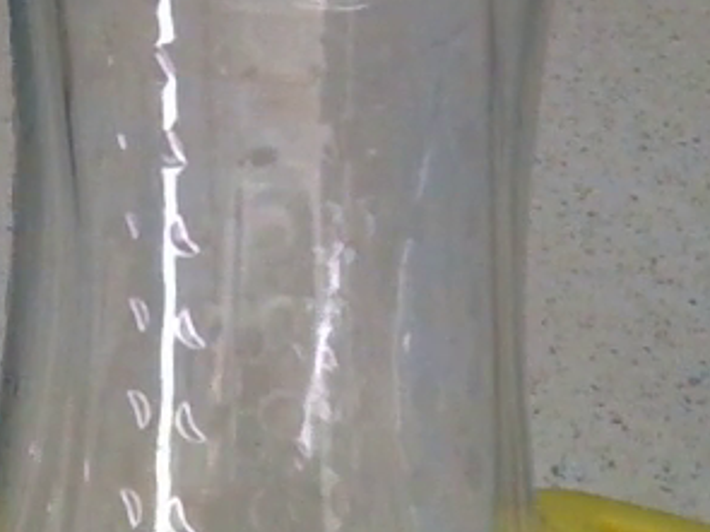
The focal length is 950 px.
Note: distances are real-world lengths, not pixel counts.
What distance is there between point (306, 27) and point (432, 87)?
0.45 inches

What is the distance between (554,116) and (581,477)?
19.3 cm

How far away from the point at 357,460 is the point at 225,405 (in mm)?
11

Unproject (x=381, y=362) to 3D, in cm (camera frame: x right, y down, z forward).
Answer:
(0.2, 0.7, 7.4)

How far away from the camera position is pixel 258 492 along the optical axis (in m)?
0.071

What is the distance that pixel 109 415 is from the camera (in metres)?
0.073

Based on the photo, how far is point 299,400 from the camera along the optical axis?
0.072 metres

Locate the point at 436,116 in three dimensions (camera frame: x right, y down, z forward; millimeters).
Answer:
(7, -12, 78)

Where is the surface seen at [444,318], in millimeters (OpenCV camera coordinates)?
(7, 4, 77)

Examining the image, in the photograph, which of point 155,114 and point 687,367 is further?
point 687,367

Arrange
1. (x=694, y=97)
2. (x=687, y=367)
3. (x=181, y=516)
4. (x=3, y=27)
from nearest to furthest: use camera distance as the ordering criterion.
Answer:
(x=181, y=516)
(x=687, y=367)
(x=694, y=97)
(x=3, y=27)

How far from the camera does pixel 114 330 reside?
0.074 meters

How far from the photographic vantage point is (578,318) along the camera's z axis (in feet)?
1.451

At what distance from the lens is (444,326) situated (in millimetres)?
77

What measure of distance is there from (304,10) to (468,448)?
0.122 feet

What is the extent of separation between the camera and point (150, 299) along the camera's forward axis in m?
0.074

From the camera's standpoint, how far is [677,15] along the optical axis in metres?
0.541

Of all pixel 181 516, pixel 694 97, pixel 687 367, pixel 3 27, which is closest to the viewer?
pixel 181 516

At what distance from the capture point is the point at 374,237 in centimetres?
7.5

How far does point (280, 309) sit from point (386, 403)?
0.036ft

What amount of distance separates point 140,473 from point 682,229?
430 mm

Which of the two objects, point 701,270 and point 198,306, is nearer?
point 198,306

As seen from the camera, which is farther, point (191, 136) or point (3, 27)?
point (3, 27)
